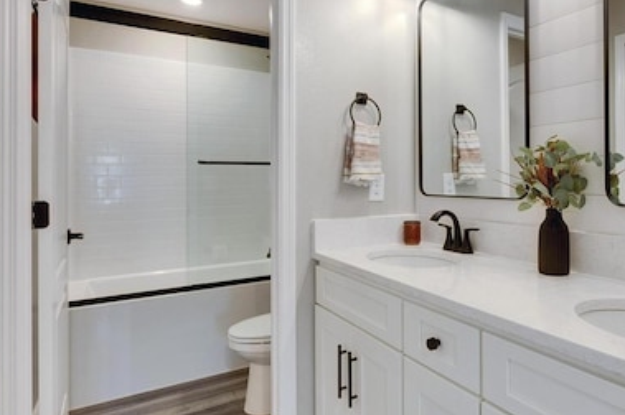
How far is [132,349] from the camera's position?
2.75 metres

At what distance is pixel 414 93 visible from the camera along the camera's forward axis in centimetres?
204

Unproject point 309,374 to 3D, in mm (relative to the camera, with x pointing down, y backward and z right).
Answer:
(696, -1921, 7)

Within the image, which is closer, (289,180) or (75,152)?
(289,180)

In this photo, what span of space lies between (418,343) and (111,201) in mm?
2627

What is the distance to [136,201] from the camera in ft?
10.9

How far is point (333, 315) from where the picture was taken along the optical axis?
1.74m

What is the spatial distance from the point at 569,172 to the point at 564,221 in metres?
0.18

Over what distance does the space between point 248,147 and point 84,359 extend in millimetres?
1736

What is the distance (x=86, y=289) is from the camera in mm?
3131

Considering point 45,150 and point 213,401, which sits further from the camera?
point 213,401

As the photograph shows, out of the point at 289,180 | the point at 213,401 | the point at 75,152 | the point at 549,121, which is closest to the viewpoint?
the point at 549,121

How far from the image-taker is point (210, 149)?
138 inches

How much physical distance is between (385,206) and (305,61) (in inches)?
29.2

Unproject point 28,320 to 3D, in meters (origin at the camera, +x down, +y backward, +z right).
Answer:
(0.33, -1.51, -0.83)

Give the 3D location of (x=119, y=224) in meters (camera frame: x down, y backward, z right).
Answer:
(0.10, -3.29, -1.28)

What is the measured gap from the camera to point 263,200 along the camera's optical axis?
362 cm

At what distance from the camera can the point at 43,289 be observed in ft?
5.19

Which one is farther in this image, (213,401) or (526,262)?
(213,401)

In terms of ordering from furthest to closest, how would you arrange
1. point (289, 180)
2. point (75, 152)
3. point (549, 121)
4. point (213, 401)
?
point (75, 152) → point (213, 401) → point (289, 180) → point (549, 121)

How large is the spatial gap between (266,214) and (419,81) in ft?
6.35

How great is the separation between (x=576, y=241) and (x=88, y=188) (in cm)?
298

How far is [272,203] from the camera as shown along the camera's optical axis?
187cm
